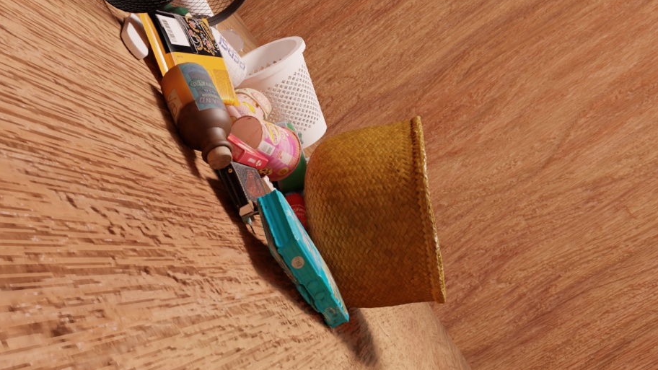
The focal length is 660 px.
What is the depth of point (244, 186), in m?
0.867
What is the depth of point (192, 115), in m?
0.807
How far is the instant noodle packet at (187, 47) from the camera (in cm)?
101.3
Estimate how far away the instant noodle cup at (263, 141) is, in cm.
108.3
